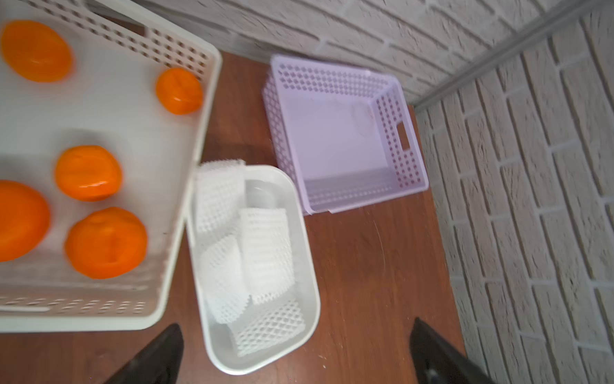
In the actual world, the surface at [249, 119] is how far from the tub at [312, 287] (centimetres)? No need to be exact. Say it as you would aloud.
twenty-nine centimetres
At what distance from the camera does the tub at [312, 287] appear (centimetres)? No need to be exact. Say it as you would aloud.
thirty-five centimetres
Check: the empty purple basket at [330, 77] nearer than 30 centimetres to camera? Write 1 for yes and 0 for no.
0
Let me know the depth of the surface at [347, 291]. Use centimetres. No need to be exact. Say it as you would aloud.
forty-five centimetres
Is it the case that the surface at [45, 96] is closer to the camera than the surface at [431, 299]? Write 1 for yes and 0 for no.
1
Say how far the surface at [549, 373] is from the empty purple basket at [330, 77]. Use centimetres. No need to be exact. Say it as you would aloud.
seventy-six centimetres
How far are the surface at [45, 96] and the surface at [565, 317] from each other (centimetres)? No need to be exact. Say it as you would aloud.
ninety-six centimetres
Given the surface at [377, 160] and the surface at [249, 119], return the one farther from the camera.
the surface at [377, 160]
